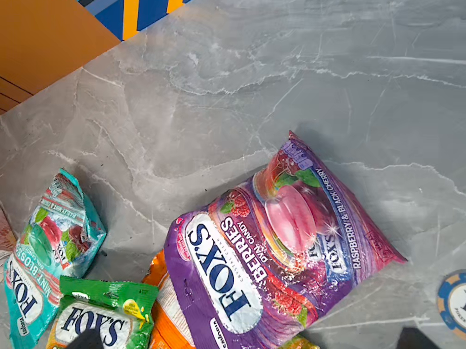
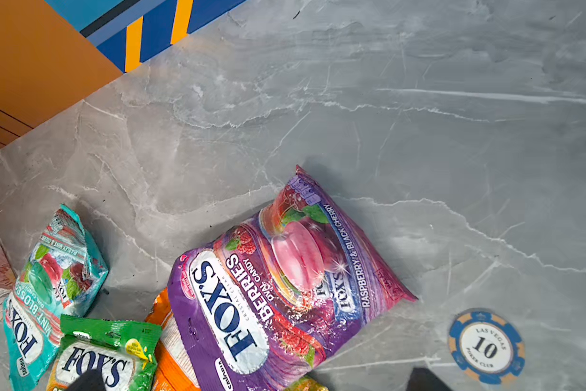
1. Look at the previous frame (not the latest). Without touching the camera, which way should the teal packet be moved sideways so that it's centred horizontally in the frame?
right
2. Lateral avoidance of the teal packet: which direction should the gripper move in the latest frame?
right
